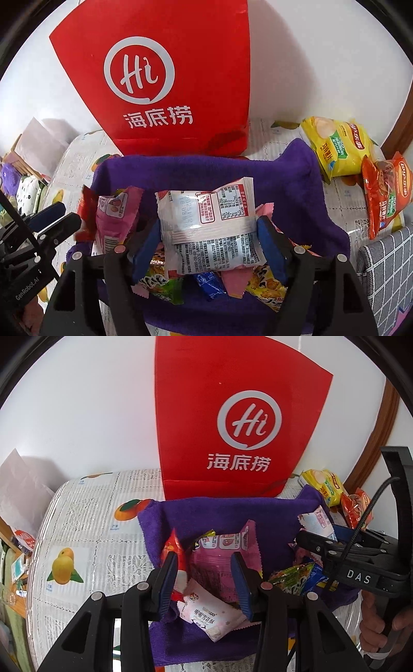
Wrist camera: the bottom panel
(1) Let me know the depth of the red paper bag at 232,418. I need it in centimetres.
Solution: 15.9cm.
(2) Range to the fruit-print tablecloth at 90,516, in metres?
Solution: 0.236m.
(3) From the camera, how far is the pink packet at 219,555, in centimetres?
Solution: 15.4cm.
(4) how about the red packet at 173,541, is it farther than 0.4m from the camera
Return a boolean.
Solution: False
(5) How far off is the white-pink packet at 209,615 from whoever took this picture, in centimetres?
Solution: 14.3cm.
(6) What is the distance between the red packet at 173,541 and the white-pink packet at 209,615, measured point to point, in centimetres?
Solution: 9.1cm.
